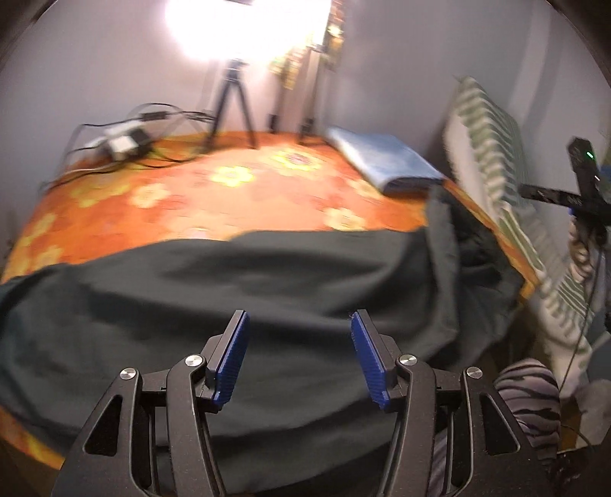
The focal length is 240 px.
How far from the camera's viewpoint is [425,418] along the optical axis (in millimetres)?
47

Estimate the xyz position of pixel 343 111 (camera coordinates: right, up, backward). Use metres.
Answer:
(0.119, 0.408, -0.579)

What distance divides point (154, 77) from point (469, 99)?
96.6 cm

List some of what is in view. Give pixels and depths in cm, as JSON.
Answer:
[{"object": "orange flowered bed", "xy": [214, 191], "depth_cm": 33.1}]

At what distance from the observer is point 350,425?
153mm

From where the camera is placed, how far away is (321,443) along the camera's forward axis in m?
0.139

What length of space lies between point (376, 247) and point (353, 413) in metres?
0.188

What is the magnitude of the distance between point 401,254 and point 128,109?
24.57 inches

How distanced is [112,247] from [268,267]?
0.205 meters

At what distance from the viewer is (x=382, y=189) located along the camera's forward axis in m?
0.422

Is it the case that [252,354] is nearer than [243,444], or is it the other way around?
[243,444]

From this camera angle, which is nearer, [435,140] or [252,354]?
[252,354]

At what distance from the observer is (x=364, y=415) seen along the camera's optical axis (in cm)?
16.0

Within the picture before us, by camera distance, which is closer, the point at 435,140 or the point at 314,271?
the point at 314,271

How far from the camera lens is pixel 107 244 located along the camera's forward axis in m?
0.226

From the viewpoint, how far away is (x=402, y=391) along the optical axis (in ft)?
0.206

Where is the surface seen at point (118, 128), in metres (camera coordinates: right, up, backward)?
(-0.395, 0.272, -0.337)

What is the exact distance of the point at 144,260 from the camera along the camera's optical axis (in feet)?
0.703
